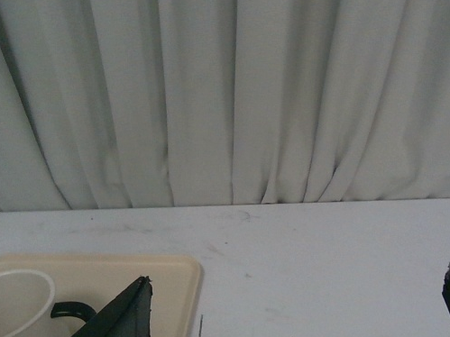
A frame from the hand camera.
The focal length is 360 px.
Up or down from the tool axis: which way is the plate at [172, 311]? down
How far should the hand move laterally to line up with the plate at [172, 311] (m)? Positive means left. 0.104
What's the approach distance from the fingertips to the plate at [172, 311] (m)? 0.221
